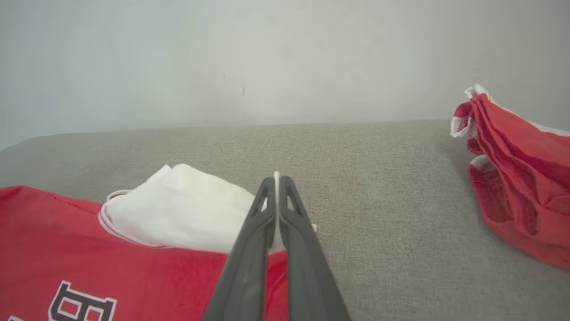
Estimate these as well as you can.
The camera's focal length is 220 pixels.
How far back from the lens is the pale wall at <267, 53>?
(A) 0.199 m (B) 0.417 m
B

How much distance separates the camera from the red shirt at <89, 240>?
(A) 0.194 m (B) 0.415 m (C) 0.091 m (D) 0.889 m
A

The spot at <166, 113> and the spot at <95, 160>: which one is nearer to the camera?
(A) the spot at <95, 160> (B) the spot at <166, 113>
A

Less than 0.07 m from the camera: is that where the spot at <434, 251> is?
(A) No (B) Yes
A

